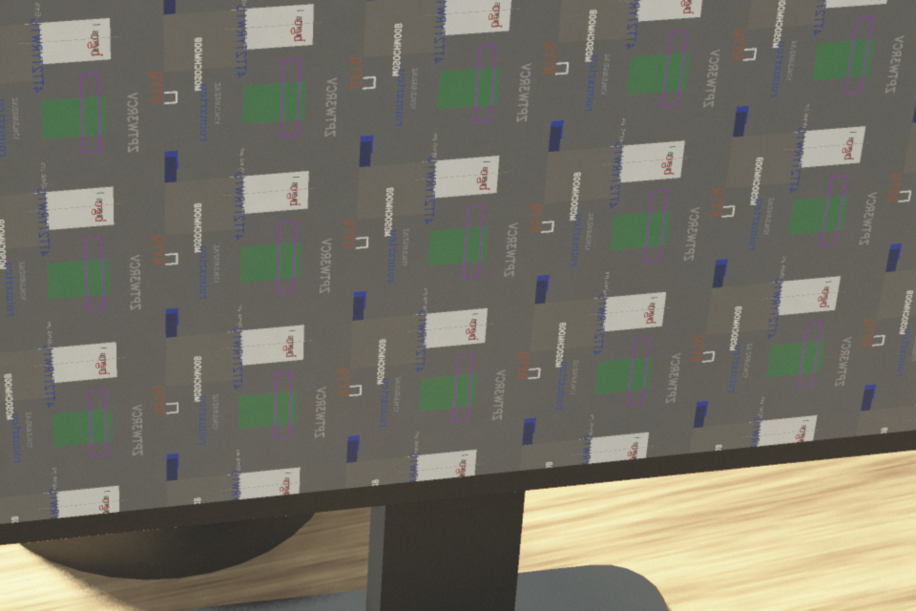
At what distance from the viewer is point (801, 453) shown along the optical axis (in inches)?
45.28

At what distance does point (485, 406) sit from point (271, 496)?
0.087 metres

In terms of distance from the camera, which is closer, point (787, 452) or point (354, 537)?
point (787, 452)

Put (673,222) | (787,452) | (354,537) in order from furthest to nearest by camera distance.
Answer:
(354,537)
(787,452)
(673,222)

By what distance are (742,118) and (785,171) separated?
3.1 cm

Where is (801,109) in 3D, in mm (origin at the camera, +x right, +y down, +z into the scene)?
(121, -69, 1046)

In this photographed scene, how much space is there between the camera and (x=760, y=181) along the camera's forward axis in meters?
1.062

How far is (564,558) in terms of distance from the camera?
1303mm

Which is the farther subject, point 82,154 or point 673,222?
point 673,222

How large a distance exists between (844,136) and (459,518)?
21.6 centimetres

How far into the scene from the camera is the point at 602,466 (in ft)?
3.712

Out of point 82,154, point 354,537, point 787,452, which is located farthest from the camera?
point 354,537

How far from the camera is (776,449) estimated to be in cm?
114.6

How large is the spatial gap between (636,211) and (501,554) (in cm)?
17.3

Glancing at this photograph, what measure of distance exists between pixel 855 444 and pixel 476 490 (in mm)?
151

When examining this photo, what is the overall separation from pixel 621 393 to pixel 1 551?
0.322 meters

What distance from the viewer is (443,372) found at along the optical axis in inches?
42.71

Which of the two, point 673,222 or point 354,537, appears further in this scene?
point 354,537

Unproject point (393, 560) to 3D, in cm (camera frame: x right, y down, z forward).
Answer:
(-2.5, 9.9, 115.1)

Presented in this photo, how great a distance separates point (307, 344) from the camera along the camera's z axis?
1063 mm

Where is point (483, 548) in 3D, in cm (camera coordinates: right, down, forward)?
(1.0, 9.5, 115.8)

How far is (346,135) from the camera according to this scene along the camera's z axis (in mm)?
1010

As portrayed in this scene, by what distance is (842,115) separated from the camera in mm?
1051
